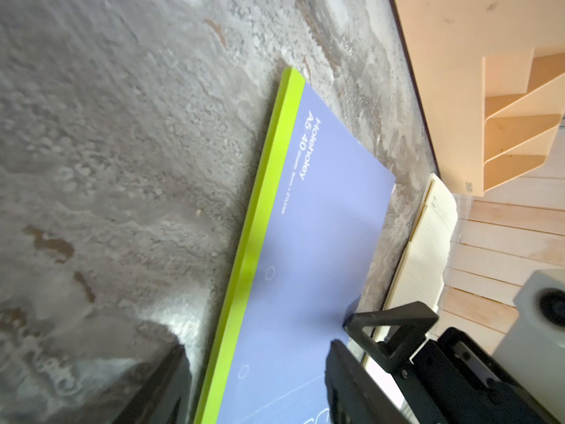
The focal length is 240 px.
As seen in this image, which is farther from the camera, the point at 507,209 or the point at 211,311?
the point at 507,209

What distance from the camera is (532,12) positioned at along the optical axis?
0.471 ft

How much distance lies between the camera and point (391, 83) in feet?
0.617

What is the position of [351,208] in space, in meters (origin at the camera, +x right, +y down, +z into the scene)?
(0.046, -0.002, 0.167)

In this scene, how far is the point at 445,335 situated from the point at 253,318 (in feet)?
0.589

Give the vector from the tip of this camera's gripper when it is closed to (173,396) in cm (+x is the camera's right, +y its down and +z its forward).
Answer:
(-2.5, 0.3, -2.3)

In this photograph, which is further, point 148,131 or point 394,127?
point 394,127

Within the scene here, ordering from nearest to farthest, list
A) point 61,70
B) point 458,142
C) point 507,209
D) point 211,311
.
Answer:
point 61,70 → point 211,311 → point 458,142 → point 507,209

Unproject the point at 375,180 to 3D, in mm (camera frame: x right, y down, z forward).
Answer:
(69, -22, 189)

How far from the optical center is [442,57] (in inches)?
7.19

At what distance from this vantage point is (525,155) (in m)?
0.342

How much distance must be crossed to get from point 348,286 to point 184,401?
13.6 centimetres

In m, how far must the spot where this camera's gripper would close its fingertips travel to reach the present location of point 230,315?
0.018

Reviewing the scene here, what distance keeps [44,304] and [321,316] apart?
0.477ft

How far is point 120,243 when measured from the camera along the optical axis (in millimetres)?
67

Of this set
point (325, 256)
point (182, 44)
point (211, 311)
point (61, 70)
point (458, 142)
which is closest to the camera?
point (61, 70)

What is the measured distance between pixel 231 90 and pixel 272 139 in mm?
24

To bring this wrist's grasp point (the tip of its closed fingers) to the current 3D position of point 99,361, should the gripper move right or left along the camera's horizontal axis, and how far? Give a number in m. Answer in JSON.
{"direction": "left", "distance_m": 0.047}

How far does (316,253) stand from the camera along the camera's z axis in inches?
5.62

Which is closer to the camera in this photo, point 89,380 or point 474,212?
point 89,380

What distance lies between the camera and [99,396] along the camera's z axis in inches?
2.72

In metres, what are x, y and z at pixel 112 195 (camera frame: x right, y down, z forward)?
(-0.049, -0.004, 0.064)

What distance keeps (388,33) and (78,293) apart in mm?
216

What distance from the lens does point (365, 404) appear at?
0.065 metres

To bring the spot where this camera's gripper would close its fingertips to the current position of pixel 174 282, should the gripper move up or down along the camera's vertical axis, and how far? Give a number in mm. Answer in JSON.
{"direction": "up", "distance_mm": 28}

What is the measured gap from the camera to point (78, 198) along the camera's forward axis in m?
0.058

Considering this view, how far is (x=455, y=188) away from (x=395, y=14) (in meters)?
0.266
